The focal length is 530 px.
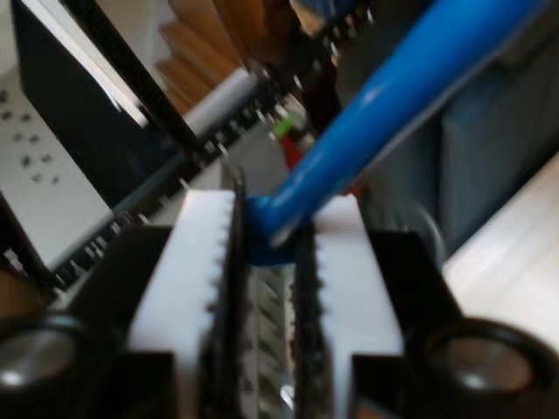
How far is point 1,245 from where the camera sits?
41.5 cm

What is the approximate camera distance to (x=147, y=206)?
0.444 metres

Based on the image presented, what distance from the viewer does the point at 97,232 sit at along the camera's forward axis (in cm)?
43.5

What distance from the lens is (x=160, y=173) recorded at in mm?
442

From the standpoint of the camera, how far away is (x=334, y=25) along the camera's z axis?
470 millimetres

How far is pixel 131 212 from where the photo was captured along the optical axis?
0.439m

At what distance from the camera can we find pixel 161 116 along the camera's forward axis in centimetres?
42.0

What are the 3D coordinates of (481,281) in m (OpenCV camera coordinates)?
(0.459, 0.173, 1.255)

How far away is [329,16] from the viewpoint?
1.539 ft

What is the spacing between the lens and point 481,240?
1279mm
